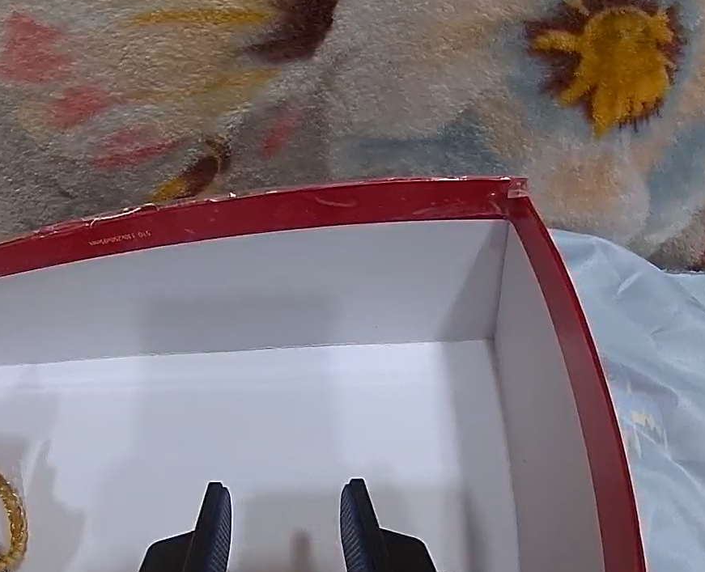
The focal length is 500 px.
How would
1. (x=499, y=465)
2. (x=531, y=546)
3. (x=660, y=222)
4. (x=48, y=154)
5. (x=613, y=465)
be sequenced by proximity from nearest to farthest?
1. (x=613, y=465)
2. (x=531, y=546)
3. (x=499, y=465)
4. (x=48, y=154)
5. (x=660, y=222)

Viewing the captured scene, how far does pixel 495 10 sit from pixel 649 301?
0.490 ft

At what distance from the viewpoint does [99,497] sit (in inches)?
7.65

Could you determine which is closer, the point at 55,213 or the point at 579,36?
the point at 579,36

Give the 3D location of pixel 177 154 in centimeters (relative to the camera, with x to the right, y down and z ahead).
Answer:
(-7.8, -6.3, 21.6)

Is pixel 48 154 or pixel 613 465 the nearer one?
pixel 613 465

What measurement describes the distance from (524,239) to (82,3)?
7.45 inches

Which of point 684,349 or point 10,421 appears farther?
point 10,421

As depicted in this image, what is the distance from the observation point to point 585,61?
17.4 centimetres

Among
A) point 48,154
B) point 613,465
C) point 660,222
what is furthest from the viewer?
point 660,222

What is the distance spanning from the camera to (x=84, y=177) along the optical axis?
0.223 m

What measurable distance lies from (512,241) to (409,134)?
0.068m

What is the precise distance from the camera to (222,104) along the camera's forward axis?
0.198 meters

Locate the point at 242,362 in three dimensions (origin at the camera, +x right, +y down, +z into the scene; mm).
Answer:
(-54, 38, 242)

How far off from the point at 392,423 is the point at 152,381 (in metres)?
0.125

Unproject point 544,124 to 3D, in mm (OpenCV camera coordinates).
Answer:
(83, -72, 199)

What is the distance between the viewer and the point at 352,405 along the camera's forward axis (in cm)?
21.9

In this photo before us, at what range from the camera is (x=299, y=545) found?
17.4 centimetres

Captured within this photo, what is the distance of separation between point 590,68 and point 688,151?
3.01 inches

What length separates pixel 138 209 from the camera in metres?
0.192

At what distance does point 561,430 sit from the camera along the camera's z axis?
137 mm

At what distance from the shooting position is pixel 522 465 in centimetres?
17.4

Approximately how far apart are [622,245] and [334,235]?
164 millimetres
